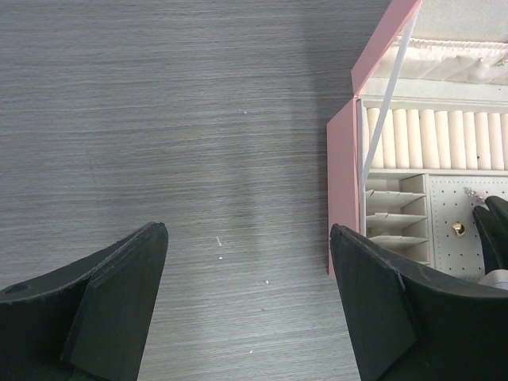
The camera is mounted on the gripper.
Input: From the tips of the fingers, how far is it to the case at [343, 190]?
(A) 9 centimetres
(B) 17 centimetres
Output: B
